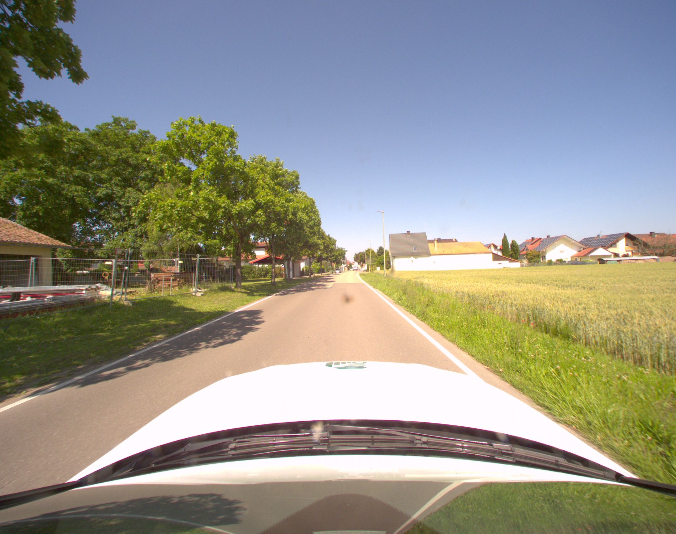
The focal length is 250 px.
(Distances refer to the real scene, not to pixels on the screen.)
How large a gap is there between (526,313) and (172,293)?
43.3 ft

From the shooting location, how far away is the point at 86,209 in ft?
78.8

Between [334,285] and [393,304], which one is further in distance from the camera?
[334,285]

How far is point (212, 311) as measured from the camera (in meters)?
9.74

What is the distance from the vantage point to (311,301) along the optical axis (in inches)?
459

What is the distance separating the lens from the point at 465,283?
13099 mm

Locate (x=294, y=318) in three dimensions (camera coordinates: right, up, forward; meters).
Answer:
(-1.49, -1.62, 7.82)

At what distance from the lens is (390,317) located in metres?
7.61

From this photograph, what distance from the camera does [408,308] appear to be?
8.67 m

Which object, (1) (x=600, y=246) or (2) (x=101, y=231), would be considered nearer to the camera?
(2) (x=101, y=231)

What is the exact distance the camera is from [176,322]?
779cm

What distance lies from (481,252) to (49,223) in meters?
70.0

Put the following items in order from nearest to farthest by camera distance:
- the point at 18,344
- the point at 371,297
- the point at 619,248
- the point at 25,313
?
the point at 18,344
the point at 25,313
the point at 371,297
the point at 619,248

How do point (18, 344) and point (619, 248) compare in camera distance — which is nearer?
point (18, 344)

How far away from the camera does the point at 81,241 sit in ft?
73.5

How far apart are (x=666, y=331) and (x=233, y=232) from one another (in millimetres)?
16479

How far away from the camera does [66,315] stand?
684cm

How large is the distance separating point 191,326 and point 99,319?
7.52 feet

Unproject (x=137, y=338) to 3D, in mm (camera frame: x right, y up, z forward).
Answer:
(-4993, -1746, 6143)

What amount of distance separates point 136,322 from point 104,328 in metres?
0.78

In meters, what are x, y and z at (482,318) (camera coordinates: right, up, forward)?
(3.27, -1.23, 5.92)

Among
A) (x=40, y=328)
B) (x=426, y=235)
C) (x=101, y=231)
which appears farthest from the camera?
(x=426, y=235)

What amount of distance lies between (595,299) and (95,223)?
1399 inches
